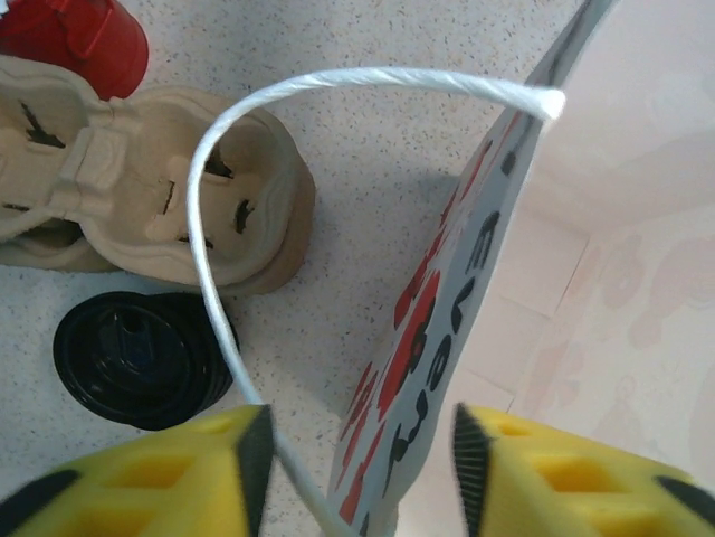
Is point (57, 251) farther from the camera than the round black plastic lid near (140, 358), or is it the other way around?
The round black plastic lid near (140, 358)

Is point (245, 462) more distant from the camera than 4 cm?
Yes

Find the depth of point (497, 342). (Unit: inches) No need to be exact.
13 in

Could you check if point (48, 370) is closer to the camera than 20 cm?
No

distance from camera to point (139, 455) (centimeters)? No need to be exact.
7 cm

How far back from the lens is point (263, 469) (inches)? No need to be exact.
4 in

